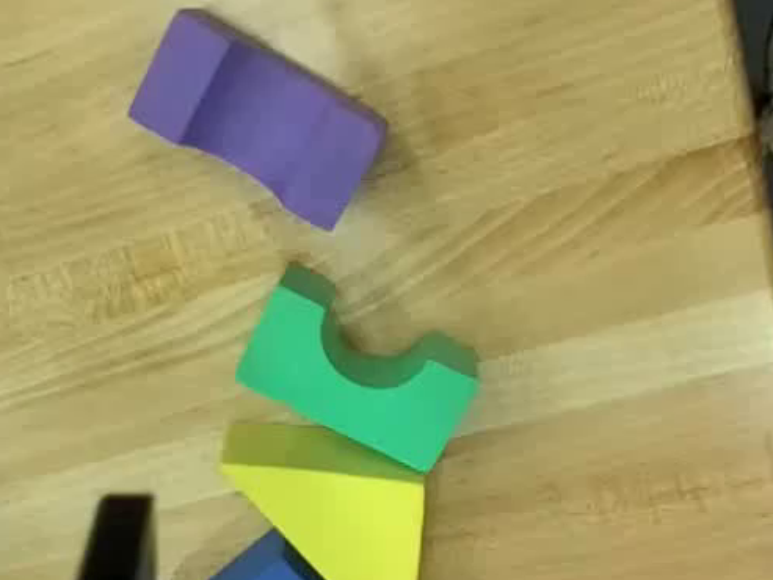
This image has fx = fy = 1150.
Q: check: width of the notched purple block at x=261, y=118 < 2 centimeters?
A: no
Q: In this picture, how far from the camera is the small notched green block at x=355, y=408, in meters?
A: 0.386 meters
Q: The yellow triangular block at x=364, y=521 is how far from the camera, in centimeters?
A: 39.9 centimeters
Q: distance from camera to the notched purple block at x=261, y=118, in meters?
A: 0.372 meters
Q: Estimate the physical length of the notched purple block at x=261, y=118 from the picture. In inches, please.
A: 3.0 inches
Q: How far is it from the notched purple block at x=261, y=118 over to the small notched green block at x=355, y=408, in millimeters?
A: 100 millimeters
